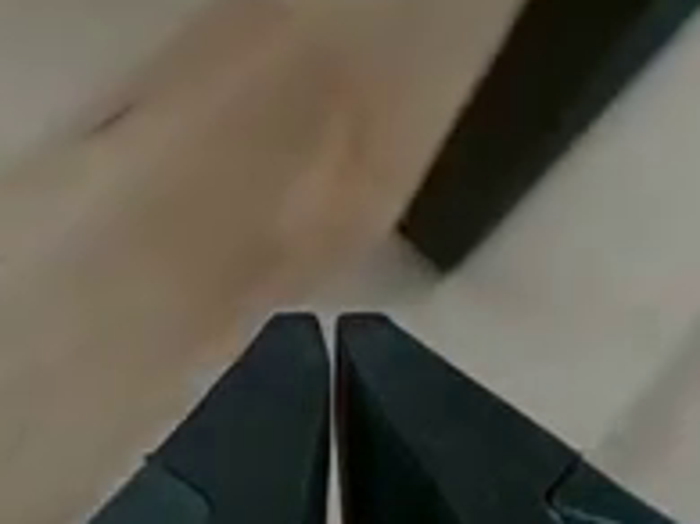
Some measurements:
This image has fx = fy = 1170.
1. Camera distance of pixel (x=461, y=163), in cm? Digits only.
14.8
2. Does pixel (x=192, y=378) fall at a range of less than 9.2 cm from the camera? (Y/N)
N
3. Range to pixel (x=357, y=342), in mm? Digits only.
98
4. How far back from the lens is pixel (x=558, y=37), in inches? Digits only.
4.7
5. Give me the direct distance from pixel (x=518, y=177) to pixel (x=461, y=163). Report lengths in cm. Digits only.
0.8
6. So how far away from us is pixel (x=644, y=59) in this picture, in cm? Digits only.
19.1
